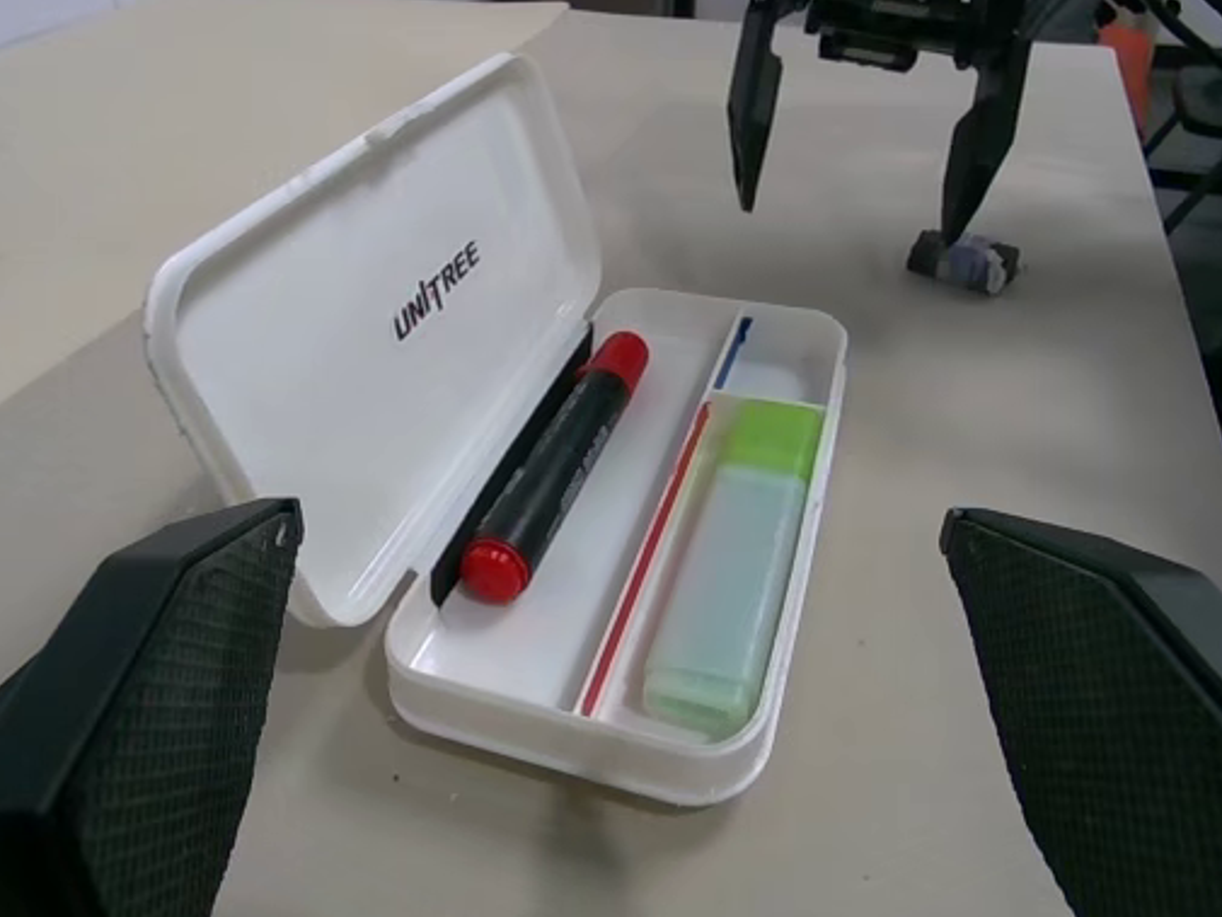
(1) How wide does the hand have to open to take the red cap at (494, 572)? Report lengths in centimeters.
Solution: 1.6 cm
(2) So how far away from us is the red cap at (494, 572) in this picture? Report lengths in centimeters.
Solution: 22.3 cm
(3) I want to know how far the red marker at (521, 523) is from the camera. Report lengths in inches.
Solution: 9.0 in
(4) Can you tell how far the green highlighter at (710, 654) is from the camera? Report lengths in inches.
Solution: 8.1 in
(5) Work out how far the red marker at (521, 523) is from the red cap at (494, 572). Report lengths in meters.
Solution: 0.014 m
